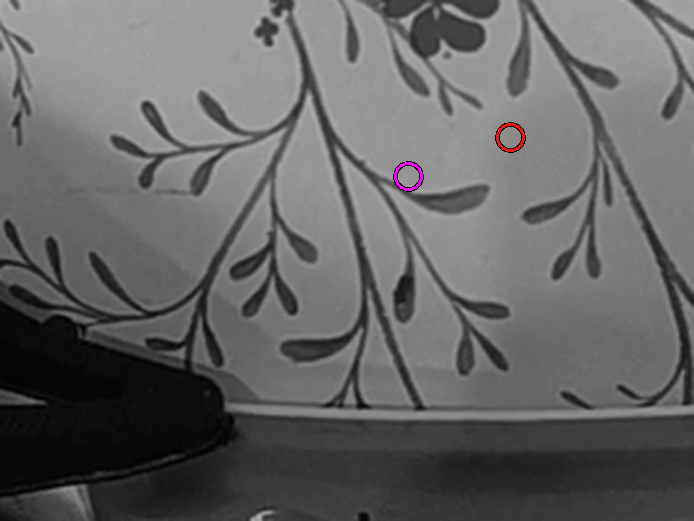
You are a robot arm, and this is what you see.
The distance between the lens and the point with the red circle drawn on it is 11.6 cm.
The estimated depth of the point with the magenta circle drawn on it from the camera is 12.2 cm.
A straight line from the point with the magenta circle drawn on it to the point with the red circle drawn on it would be 1.6 cm long.
